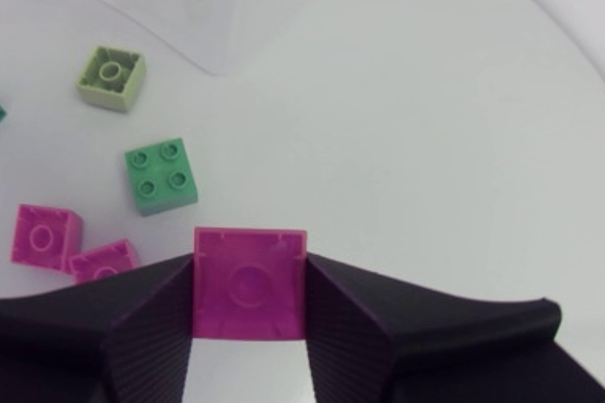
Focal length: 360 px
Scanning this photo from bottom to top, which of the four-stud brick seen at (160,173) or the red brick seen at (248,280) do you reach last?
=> the four-stud brick
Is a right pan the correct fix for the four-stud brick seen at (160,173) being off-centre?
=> no
